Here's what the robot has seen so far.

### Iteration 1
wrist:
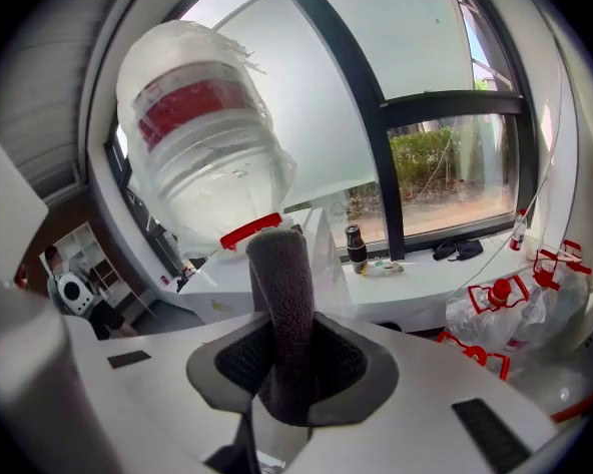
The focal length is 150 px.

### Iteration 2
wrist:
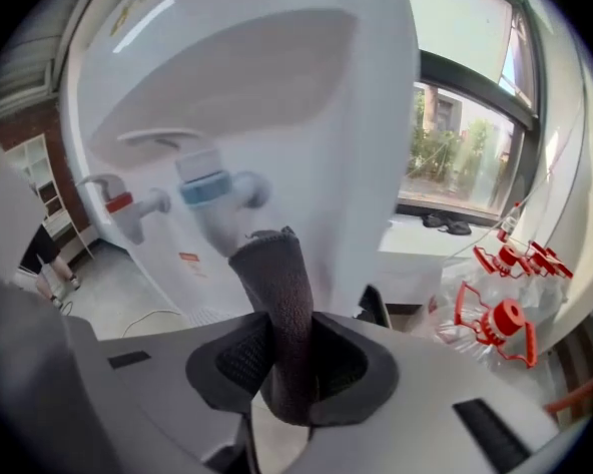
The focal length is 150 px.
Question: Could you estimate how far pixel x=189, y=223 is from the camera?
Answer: Roughly 14.0 centimetres.

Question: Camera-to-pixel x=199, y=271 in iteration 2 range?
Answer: Roughly 18.0 centimetres.

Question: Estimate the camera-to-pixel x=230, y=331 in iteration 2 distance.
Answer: Roughly 7.0 centimetres.

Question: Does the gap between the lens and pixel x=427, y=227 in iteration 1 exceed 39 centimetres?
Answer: Yes.

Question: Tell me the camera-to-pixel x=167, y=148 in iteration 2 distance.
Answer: Roughly 9.1 centimetres.

